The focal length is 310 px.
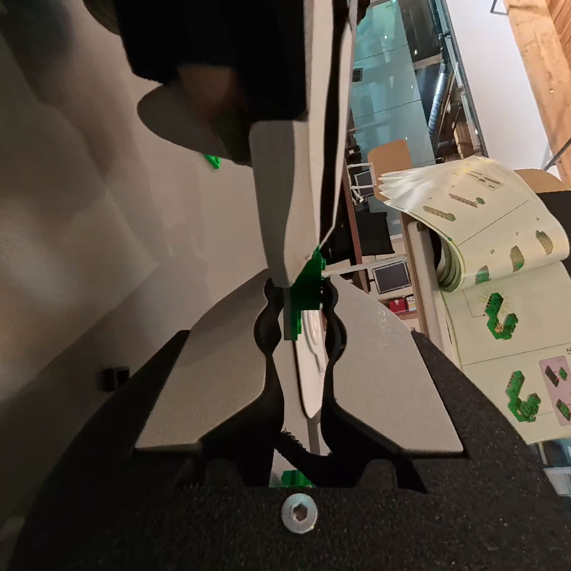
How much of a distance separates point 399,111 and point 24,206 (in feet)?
16.761

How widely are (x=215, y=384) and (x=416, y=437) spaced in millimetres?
47

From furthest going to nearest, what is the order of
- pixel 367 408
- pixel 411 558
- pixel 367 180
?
pixel 367 180, pixel 367 408, pixel 411 558

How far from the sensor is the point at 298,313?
136mm

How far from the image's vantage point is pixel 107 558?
0.143ft

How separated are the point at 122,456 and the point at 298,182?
76 millimetres

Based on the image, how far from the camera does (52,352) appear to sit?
3.72 inches

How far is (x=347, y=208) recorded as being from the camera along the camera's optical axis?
1715 millimetres

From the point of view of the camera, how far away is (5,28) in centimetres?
10.3

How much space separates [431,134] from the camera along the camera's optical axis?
4.237 m

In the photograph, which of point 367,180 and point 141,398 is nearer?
point 141,398

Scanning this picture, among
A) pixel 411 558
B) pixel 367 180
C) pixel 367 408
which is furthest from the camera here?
pixel 367 180

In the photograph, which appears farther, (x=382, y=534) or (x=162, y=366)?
(x=162, y=366)

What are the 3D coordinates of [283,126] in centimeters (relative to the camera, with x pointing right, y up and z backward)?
(0.0, 3.9, -7.8)

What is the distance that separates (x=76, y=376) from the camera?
10.0 cm

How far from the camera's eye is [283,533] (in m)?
0.045

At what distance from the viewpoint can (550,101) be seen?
11.672 feet

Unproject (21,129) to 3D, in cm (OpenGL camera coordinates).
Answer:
(-7.9, 4.6, -10.0)

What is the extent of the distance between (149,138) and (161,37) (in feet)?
0.278

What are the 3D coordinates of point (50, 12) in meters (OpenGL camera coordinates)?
(-0.082, 0.096, -0.120)

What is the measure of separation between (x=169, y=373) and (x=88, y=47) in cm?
13.9

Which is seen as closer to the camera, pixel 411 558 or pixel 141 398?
pixel 411 558

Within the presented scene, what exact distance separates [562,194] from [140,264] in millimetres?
519
